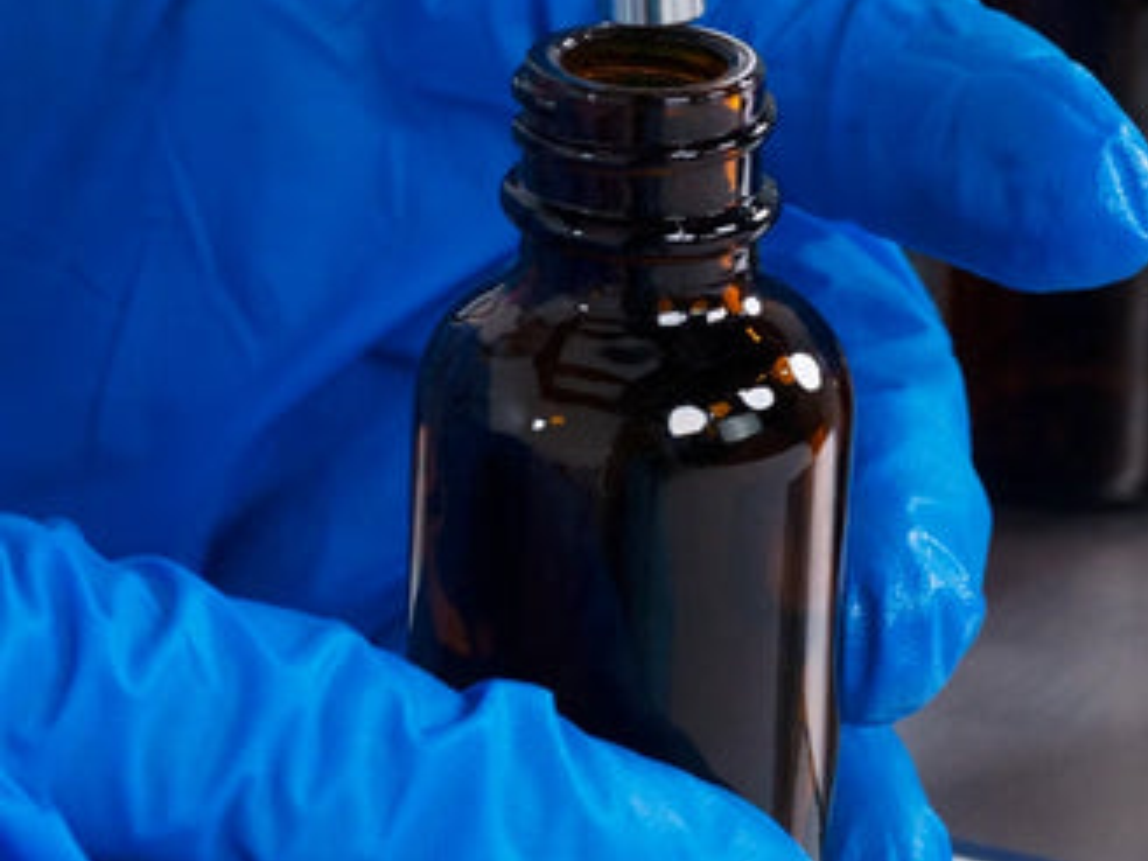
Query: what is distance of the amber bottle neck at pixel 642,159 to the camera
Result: 39.5 centimetres
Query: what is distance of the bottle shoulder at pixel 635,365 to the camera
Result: 40.3 centimetres
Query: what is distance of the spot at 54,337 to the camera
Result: 51.5 centimetres
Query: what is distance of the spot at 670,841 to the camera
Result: 40.2 centimetres
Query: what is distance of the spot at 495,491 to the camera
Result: 41.1 centimetres
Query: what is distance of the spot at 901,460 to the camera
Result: 46.6 centimetres
